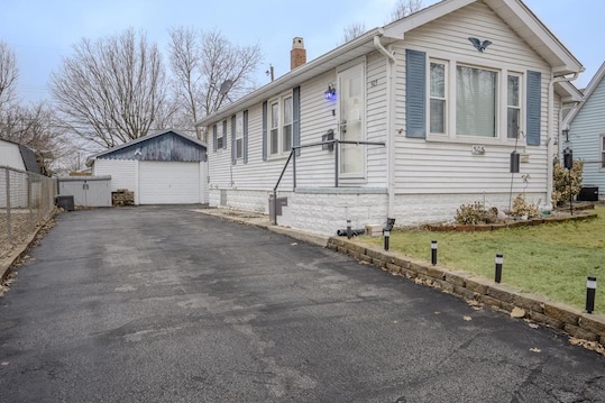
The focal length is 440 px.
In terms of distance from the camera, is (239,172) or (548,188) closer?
(548,188)

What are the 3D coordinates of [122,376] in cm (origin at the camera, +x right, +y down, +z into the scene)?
(-120, 117, 303)

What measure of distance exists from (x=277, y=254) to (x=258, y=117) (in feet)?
26.1

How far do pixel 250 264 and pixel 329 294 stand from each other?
77.3 inches

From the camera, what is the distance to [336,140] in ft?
27.8

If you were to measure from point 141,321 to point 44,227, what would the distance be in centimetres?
949

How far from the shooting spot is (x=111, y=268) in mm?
6488

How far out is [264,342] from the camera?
142 inches

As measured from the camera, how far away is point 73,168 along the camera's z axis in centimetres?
4522

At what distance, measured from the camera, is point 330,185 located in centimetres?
1028

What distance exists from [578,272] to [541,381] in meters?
2.81

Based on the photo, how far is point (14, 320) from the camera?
4.29 m

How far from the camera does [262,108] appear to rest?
1417 centimetres

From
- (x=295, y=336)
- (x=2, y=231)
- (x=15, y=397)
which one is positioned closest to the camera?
(x=15, y=397)

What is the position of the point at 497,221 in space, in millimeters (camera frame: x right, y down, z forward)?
(4021, 417, 8922)

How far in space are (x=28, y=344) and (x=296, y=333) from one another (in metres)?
2.16

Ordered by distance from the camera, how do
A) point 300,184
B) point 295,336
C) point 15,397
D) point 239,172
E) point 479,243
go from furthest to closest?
point 239,172
point 300,184
point 479,243
point 295,336
point 15,397

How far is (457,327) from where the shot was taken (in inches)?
154

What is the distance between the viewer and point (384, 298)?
4.86 meters

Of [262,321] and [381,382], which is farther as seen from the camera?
[262,321]

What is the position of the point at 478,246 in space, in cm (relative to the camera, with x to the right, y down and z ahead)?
(277, 71, 682)

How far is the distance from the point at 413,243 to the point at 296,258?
194 cm
